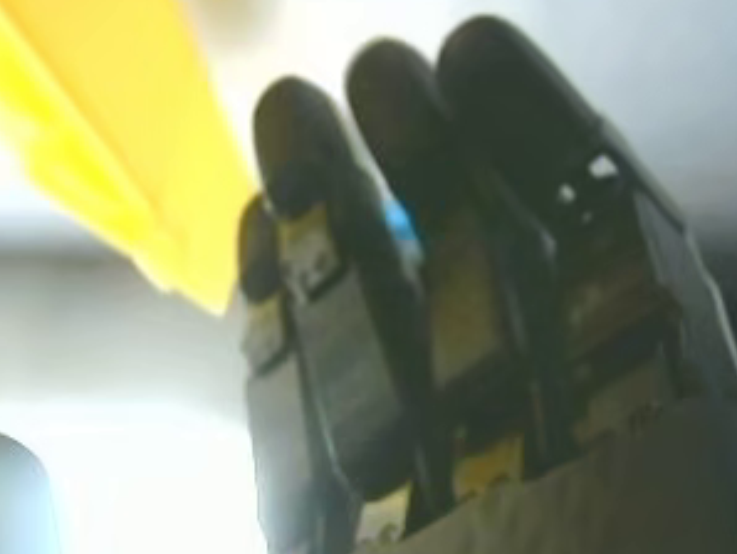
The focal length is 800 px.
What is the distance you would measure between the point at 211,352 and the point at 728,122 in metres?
0.272

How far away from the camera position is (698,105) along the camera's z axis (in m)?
0.272

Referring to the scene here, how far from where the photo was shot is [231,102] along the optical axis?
28.6cm

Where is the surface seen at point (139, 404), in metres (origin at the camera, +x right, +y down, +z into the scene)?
(-0.126, 0.070, 0.431)

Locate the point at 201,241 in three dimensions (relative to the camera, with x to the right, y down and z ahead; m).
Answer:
(-0.048, -0.010, 0.231)

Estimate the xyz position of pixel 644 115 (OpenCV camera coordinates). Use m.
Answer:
(0.092, -0.053, 0.282)

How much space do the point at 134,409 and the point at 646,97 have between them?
0.980ft

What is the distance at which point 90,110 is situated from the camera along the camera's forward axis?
6.31 inches

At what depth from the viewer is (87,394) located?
43.5cm

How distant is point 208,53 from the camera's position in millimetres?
262

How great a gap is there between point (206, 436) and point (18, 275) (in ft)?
0.484

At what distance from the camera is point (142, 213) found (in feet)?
0.647

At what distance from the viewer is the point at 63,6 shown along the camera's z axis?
0.145 metres

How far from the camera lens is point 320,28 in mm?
247

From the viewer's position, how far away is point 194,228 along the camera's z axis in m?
0.225
